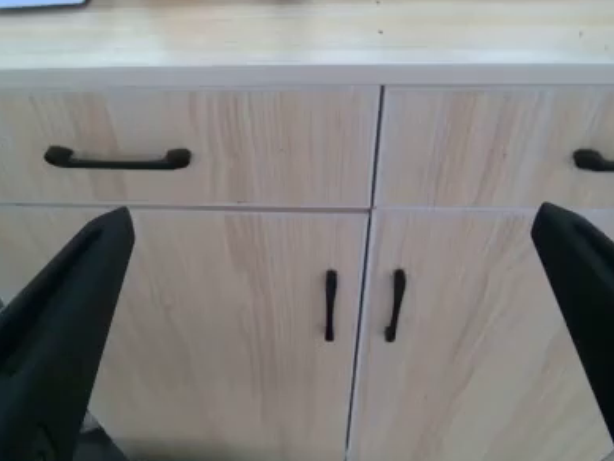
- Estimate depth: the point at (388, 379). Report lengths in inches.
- ~32.8 inches.
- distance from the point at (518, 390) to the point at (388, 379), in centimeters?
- ~21.8 centimeters.
